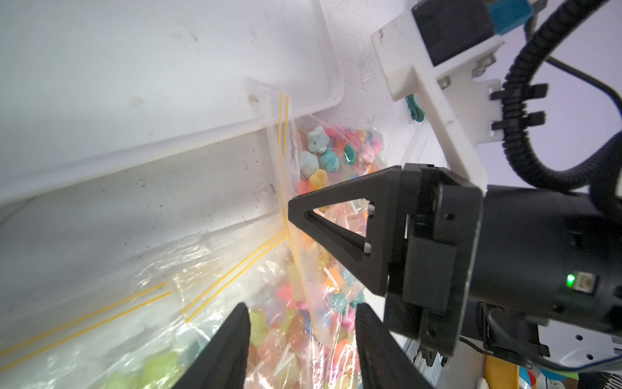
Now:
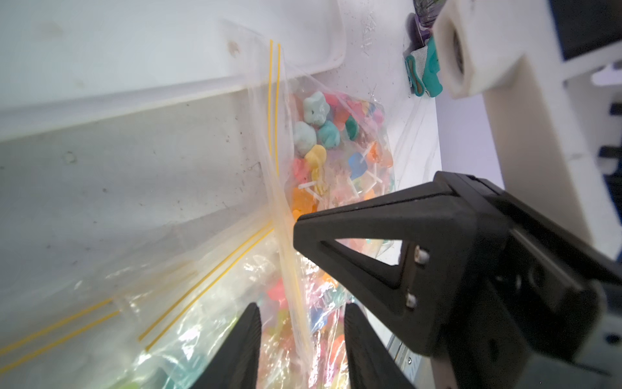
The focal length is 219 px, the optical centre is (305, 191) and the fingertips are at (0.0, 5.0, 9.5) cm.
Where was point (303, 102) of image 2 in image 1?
[307, 135]
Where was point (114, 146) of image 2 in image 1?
[168, 174]
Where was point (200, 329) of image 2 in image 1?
[223, 314]
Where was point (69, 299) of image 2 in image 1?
[134, 282]
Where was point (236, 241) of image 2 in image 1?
[252, 246]
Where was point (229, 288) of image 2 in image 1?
[246, 285]
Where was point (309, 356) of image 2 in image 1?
[314, 352]
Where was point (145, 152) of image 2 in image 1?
[188, 178]
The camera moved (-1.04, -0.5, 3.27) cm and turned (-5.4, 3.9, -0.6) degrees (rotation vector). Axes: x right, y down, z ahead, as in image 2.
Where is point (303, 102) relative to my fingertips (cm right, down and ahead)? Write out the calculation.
In image 1: (307, 135)
Lens distortion: small, but non-square pixels can throw off triangulation
Depth ~ 17.1 cm
Right of the camera ~ -0.2 cm
Down from the camera ~ -6.5 cm
From the fingertips = (right, down, depth) - fingertips = (-0.2, -6.5, 17.1) - (0.0, 5.0, 9.5) = (-0.2, -11.5, 7.6) cm
Between the fingers? no
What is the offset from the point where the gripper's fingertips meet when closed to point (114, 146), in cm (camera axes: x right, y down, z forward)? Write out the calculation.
In image 1: (168, 174)
Lens distortion: small
With the camera's turn undone = (168, 174) rotated by (5.4, -3.9, 0.6) degrees = (145, 150)
Shift in x = 145 - 114 = 31 px
Pixels from centre = 145 - 305 = -160 px
Depth = (focal length * move right - pixels from centre * move ahead) / shift = (219 * (-1.04) - (-160) * 3.27) / 31 = (-227.76 - (-523.2)) / 31 = 295.44 / 31 = 9.5 cm
Right of the camera = (x - centre x) * depth / focal length = (114 - 305) * 9.5 / 219 = -8.3 cm
Down from the camera = (y - centre y) * depth / focal length = (146 - 191) * 9.5 / 219 = -2.0 cm
From the fingertips = (right, down, depth) - fingertips = (-8.3, -2.0, 9.5) - (0.0, 5.0, 9.5) = (-8.3, -7.0, 0.0) cm
Between the fingers? no
